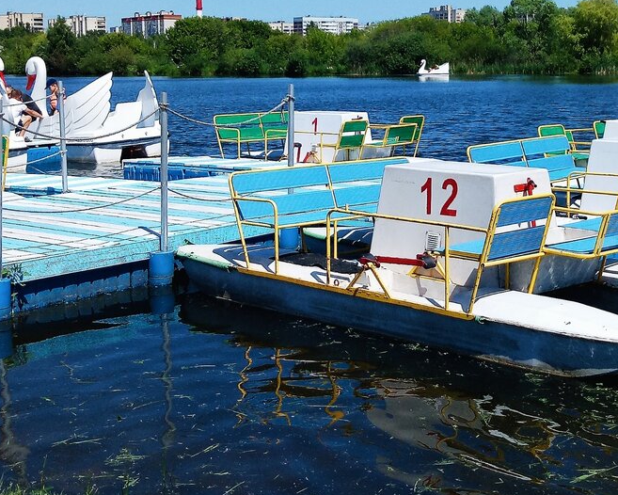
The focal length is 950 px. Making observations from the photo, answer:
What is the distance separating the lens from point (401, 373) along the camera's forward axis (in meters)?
8.75

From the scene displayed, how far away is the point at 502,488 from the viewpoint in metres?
6.42

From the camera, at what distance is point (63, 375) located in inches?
349

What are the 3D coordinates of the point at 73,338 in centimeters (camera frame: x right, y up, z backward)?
(-243, -94, -1003)

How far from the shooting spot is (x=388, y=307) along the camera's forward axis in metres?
9.23

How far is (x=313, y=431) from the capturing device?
7510 mm

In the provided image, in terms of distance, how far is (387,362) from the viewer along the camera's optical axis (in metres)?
9.03

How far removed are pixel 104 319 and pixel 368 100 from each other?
2295 inches

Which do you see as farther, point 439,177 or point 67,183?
point 67,183

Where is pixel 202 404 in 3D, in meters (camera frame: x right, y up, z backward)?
(-0.90, -1.33, -8.16)

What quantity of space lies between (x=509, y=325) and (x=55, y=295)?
528 cm

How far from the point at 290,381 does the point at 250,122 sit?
36.3 ft

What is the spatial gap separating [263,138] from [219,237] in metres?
7.40

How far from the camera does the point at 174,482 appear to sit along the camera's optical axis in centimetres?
659

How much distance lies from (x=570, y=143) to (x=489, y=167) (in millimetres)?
8999

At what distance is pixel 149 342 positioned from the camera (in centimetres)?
998

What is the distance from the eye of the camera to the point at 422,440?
727 centimetres

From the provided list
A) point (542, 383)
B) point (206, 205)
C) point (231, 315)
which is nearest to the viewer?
point (542, 383)

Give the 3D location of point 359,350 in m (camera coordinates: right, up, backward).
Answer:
(0.51, -1.02, -9.42)

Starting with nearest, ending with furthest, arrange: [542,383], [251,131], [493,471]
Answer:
[493,471]
[542,383]
[251,131]

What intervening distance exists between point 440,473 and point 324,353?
291 cm

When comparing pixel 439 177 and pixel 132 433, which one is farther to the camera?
pixel 439 177

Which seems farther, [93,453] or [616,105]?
[616,105]
